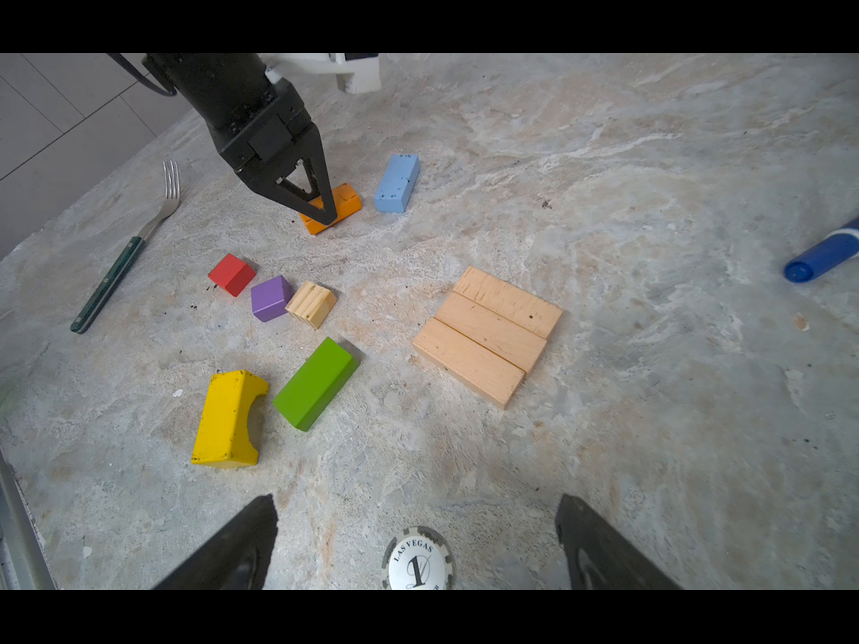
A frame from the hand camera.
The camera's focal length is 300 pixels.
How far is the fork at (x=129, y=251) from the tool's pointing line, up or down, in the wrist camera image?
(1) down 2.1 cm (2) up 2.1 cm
2
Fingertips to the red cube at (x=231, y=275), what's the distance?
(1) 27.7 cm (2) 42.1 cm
1
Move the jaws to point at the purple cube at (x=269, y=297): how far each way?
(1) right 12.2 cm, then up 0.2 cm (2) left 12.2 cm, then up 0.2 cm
2
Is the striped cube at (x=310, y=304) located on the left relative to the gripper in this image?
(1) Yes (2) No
1
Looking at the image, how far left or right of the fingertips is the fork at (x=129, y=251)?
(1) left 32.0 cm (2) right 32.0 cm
1
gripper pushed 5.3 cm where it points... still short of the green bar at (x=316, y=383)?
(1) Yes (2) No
1
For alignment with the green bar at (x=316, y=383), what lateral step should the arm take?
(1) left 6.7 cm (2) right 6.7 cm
1
